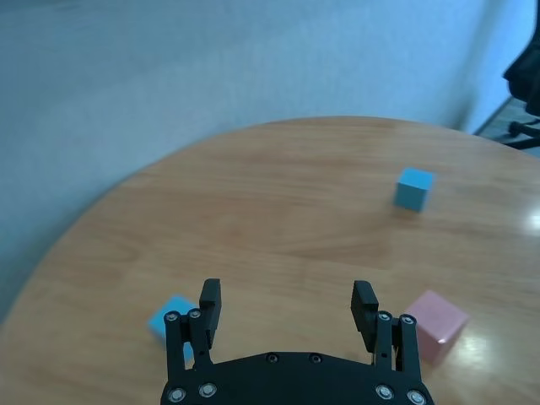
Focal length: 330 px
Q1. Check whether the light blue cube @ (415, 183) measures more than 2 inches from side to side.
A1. no

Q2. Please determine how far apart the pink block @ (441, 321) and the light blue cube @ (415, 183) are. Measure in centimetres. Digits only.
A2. 15.6

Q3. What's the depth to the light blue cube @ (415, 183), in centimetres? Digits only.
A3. 33.3

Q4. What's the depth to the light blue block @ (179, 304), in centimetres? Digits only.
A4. 25.0

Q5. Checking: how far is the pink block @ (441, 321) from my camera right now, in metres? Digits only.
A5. 0.218

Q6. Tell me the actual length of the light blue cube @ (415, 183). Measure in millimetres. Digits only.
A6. 43

